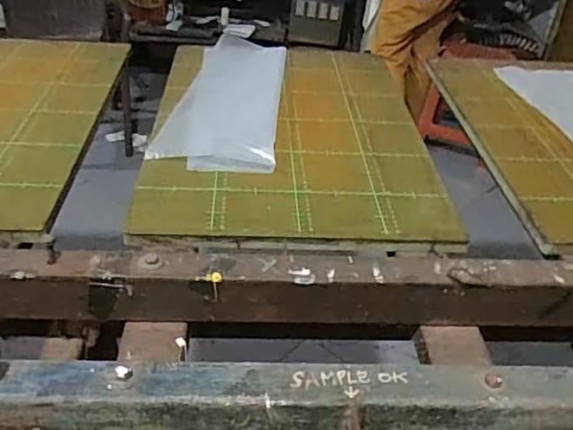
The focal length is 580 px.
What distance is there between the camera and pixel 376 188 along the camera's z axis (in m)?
0.752

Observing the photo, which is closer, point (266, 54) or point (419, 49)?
point (266, 54)

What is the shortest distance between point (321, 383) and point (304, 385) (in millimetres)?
14

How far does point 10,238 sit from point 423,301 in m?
0.450

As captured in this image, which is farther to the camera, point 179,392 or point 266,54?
point 266,54

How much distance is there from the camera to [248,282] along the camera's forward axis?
546mm

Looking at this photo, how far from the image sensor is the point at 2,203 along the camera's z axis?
0.674 metres

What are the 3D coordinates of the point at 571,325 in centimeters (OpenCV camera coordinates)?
(28.2, 11.0, 58.3)

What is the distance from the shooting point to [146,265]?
0.544m

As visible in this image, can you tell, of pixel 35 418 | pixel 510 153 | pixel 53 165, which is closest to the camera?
pixel 35 418

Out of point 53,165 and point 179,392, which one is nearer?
point 179,392

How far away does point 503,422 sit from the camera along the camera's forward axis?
45.5cm

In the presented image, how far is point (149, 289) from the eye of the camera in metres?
0.539

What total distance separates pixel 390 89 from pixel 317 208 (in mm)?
405

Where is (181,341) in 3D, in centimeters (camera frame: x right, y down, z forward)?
(-9.8, 11.8, 54.5)

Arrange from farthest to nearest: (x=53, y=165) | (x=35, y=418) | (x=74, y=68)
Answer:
(x=74, y=68)
(x=53, y=165)
(x=35, y=418)

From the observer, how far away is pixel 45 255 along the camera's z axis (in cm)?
54.4

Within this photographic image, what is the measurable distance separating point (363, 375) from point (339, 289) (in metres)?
0.110

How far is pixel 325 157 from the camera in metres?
0.807

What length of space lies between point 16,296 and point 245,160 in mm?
337

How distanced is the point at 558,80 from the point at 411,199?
50.1 cm

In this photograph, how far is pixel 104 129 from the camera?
8.769 feet

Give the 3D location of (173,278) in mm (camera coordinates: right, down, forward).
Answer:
(-104, 58, 536)
